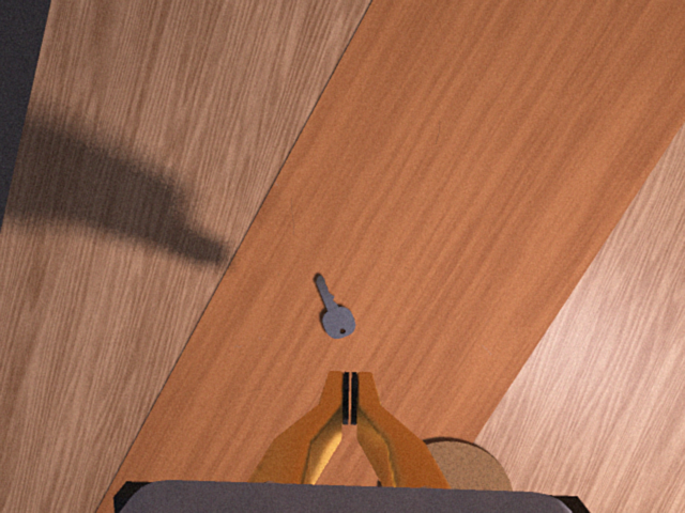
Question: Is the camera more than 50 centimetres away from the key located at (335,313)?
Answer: No

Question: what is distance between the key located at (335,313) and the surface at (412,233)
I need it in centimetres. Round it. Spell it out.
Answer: Eight centimetres

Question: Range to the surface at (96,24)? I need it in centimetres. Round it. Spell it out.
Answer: Twenty-four centimetres

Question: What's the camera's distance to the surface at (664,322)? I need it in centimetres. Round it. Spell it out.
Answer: Twenty-six centimetres

